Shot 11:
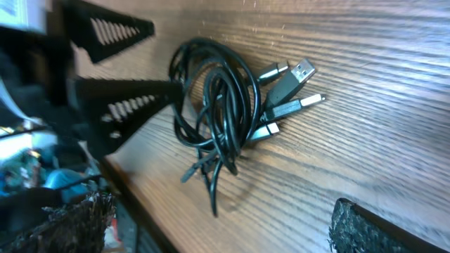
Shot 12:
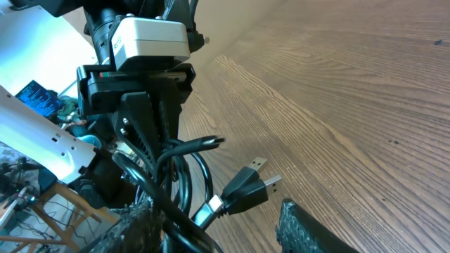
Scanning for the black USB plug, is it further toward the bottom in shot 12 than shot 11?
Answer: yes
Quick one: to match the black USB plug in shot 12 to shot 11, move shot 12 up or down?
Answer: up
